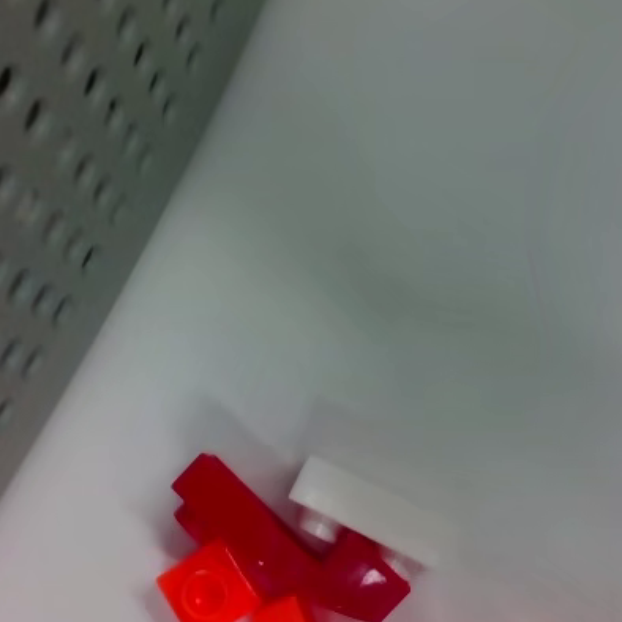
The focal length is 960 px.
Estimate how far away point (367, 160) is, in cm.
20.6
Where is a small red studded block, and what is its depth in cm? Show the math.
Position in the image: (207, 594)
Opposite edges: (175, 613), (240, 571)
Apparent size = sqrt((240 - 175)**2 + (613 - 571)**2) = 77 px
Real size ~ 1.5 cm
Depth = focal length * real size / apparent size = 960 * 1.5 / 77 = 18.7 cm
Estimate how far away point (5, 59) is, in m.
0.115
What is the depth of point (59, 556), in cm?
19.7
